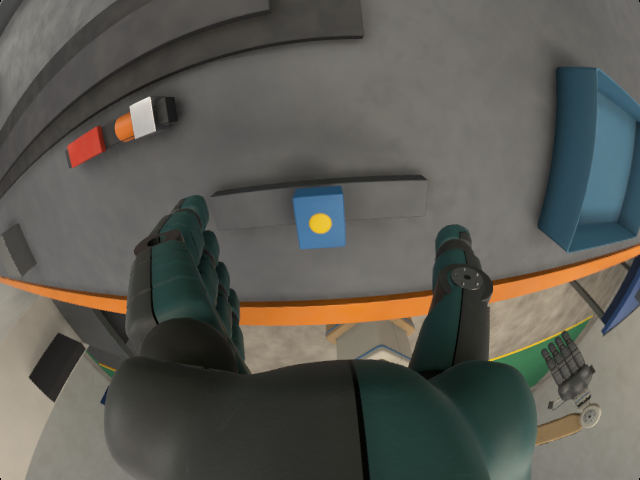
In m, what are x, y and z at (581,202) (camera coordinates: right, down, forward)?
(0.393, -0.056, 0.202)

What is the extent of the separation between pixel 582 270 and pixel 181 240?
805mm

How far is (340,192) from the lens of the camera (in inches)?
9.07

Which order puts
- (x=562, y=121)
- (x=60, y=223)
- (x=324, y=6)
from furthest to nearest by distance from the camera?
(x=60, y=223), (x=562, y=121), (x=324, y=6)

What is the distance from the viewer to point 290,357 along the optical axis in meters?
1.96

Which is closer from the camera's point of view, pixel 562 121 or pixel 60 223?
pixel 562 121

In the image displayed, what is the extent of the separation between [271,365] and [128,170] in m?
2.21

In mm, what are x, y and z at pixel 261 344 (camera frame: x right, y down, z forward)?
(-499, 891, 1877)

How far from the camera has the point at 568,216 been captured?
9.22 inches

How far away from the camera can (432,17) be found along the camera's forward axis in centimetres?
18.2

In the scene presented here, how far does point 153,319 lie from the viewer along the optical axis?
0.05m

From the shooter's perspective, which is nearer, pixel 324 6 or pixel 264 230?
pixel 324 6

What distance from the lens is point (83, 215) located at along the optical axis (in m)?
0.32

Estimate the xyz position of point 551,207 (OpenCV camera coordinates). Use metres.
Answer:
(0.397, -0.056, 0.273)

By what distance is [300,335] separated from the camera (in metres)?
1.79

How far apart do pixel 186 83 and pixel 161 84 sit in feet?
0.14

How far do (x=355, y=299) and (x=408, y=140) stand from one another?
0.857ft

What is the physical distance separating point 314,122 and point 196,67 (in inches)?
6.85

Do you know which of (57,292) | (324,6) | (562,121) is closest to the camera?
(324,6)

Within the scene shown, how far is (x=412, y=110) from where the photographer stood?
0.818ft

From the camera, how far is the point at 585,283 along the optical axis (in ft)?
5.23

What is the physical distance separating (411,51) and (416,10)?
6.3cm

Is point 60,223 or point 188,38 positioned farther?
point 60,223
